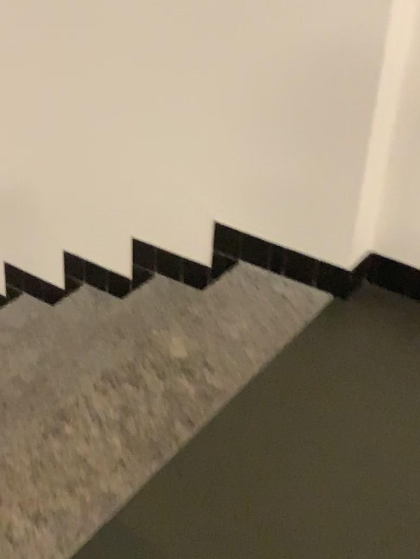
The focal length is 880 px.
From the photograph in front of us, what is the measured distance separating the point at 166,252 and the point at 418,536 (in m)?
1.28

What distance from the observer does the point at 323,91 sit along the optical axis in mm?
2192

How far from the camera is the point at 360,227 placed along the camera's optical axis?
7.85 ft

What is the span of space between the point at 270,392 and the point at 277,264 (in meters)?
0.56

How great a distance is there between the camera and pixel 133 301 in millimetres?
2532

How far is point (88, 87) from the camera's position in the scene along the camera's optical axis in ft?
8.67

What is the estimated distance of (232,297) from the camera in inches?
95.6

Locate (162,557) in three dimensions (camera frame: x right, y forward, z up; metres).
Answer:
(-0.09, 1.67, -0.52)

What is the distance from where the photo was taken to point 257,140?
93.6 inches

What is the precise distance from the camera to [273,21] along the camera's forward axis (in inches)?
86.2

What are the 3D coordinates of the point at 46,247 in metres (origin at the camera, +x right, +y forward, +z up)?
(-0.57, 3.08, 0.11)

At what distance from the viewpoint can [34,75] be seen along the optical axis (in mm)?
2741

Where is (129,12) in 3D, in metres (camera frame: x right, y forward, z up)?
(-0.23, 2.43, 0.75)

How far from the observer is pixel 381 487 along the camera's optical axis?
1.85 metres
